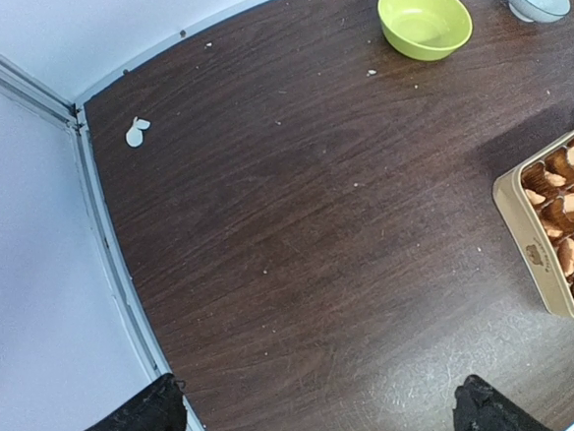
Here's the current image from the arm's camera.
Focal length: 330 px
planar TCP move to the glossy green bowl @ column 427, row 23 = 0.138 m to the right and 0.180 m up
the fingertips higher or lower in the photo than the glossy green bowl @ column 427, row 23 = lower
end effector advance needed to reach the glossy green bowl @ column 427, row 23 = 0.371 m
